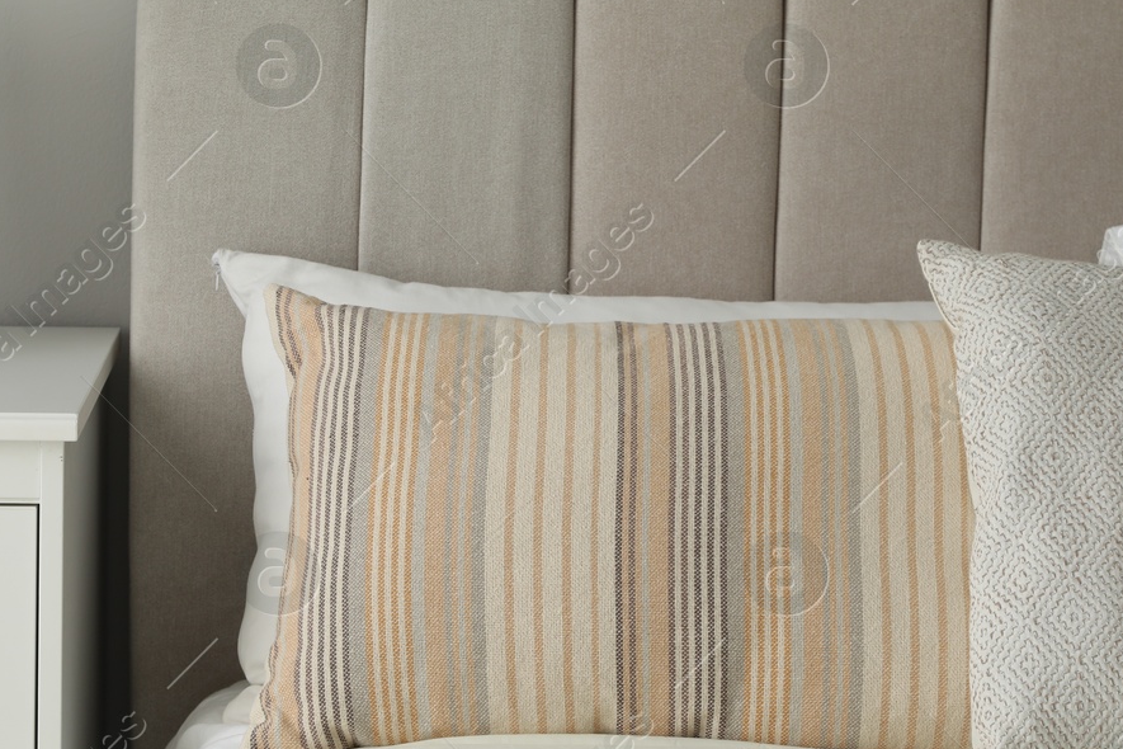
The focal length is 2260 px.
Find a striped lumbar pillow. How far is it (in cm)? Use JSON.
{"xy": [617, 531], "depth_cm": 184.0}
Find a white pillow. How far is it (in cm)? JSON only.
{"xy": [410, 300], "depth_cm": 213.0}
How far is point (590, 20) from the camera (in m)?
2.227
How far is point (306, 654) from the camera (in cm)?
184.3
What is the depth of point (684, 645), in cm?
182.7
